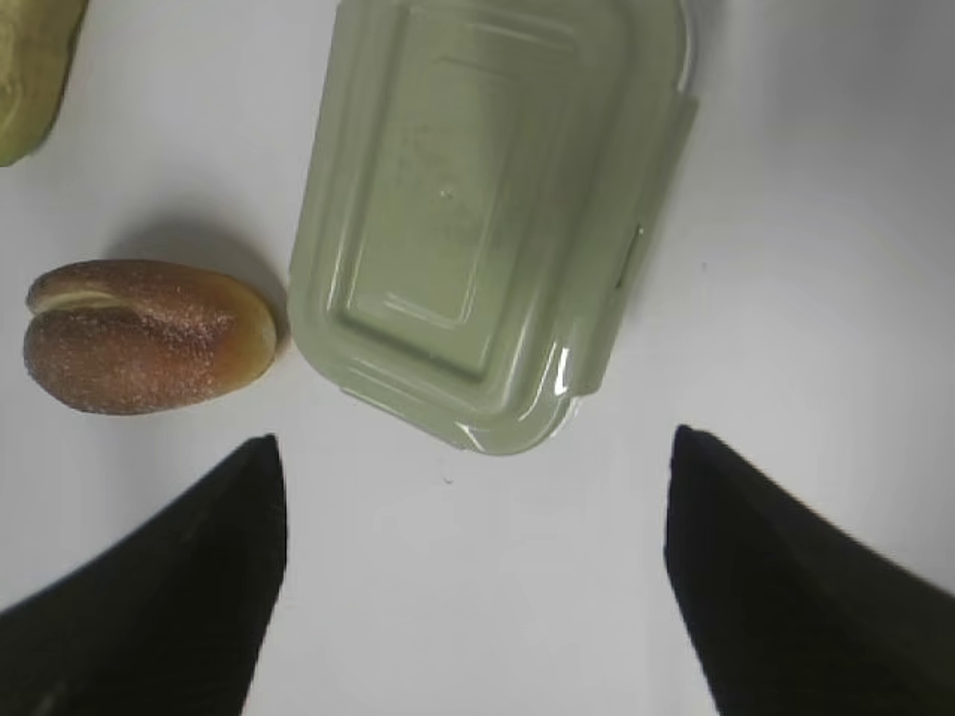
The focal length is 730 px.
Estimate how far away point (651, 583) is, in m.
0.262
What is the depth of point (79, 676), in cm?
6.1
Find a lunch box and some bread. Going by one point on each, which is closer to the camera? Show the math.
Lunch box: pixel (485, 209), depth ≈ 19.8 cm
Bread: pixel (142, 336), depth ≈ 27.2 cm
Comparison: 19.8 < 27.2
Closer to the camera: lunch box
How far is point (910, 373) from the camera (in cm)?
21.5
